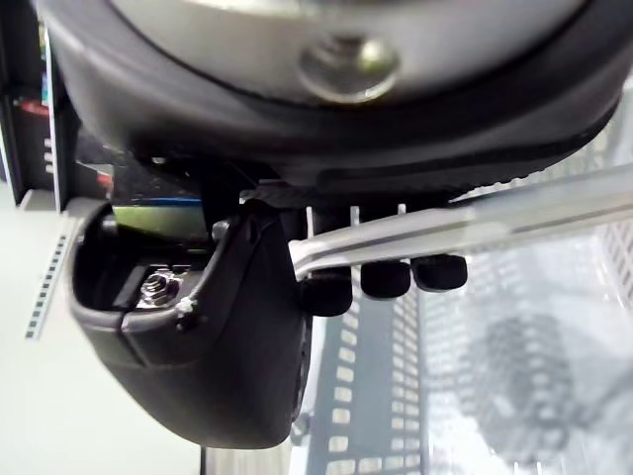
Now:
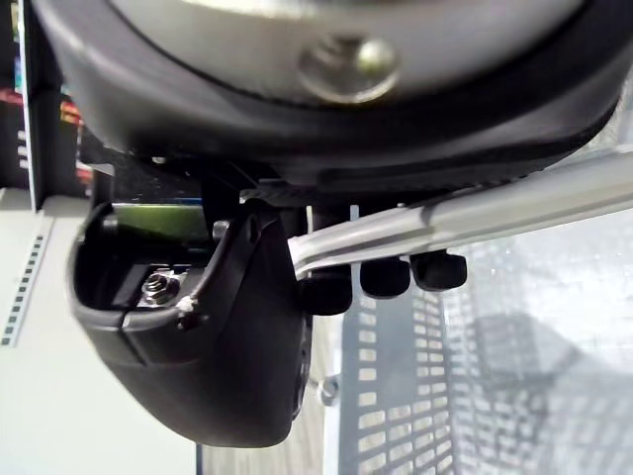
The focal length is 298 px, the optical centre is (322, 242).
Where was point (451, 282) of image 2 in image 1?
on the gripper
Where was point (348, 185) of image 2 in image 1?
on the gripper
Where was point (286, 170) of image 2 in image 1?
on the gripper
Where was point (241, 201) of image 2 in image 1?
on the gripper
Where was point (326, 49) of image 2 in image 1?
on the gripper
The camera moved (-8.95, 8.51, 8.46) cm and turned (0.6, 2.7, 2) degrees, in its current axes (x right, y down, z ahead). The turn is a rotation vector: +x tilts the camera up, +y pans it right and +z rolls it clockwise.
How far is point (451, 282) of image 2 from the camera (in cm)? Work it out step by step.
Match in image 1: it moves with the camera, so can't triangulate
Depth ≈ 11.7 cm
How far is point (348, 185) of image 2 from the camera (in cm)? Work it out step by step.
Match in image 1: it moves with the camera, so can't triangulate
Depth ≈ 6.9 cm
